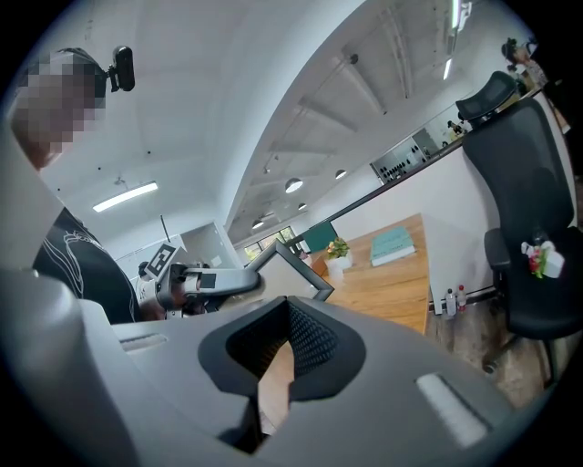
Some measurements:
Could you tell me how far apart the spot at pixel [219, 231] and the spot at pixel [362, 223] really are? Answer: 10.9 feet or so.
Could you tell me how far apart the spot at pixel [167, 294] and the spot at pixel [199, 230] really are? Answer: 12.3 feet or so.
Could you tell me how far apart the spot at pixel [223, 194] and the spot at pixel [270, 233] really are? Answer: 12.4 feet or so.
